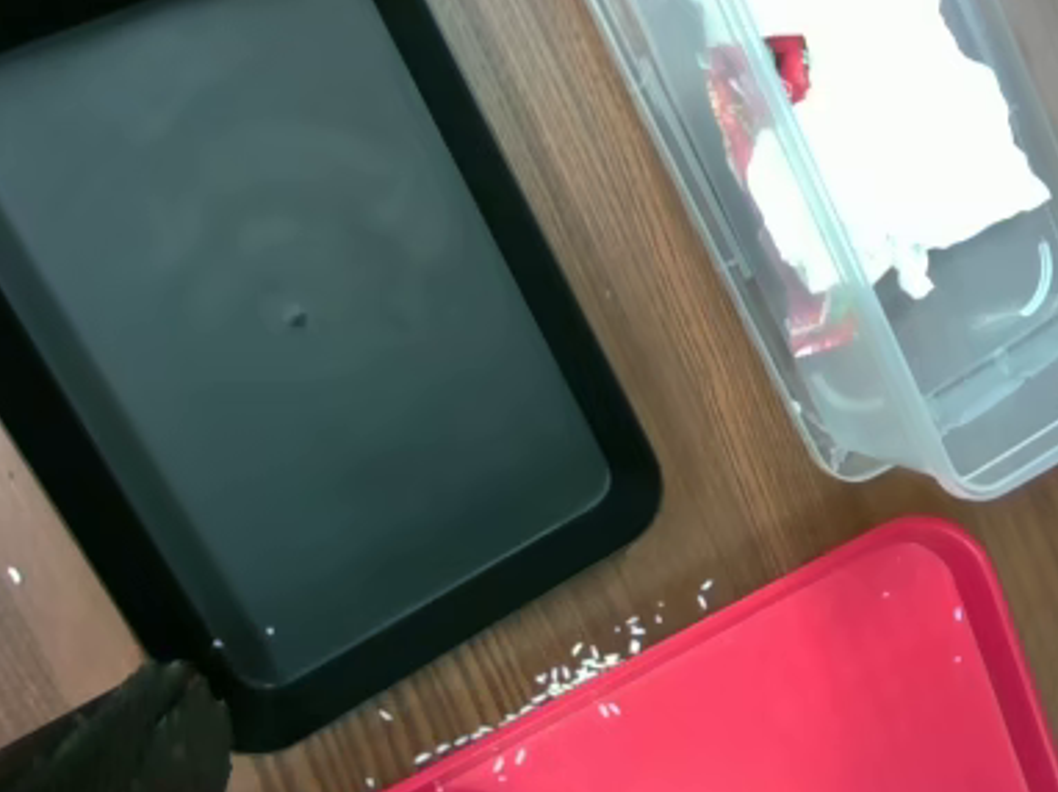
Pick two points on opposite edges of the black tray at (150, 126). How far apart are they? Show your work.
True span ≈ 20.3 cm
Opposite edges: (1, 415), (487, 126)
Span in the image = √((487 − 1)² + (415 − 126)²) = 565 px
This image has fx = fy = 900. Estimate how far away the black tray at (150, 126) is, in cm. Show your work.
Distance from the camera = focal length × true span / span in the image = 900 × 20.3 / 565 = 32.3 cm
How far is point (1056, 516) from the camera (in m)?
0.464
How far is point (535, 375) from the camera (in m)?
0.374
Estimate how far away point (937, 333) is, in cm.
43.3
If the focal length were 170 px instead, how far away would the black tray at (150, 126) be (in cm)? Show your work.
Distance from the camera = focal length × true span / span in the image = 170 × 20.3 / 565 = 6.1 cm
